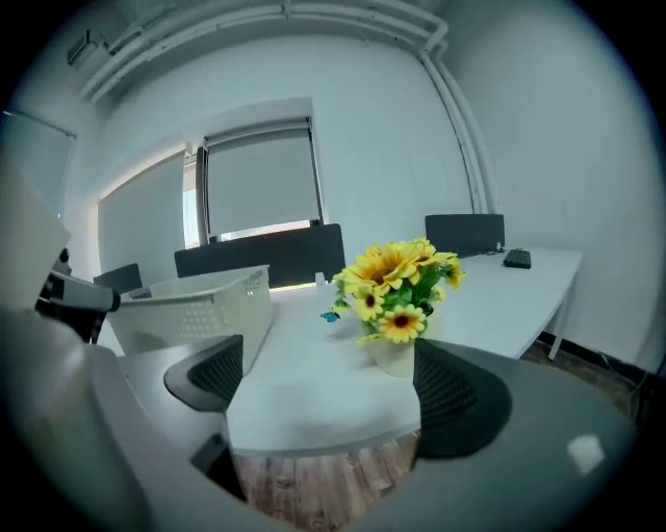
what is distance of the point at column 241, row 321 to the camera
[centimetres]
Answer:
21.3
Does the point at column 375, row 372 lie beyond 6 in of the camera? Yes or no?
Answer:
yes
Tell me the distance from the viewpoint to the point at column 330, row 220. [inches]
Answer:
28.1
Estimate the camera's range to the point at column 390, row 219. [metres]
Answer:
0.767
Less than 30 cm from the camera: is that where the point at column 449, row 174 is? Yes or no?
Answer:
no
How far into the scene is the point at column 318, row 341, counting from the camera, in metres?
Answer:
0.276
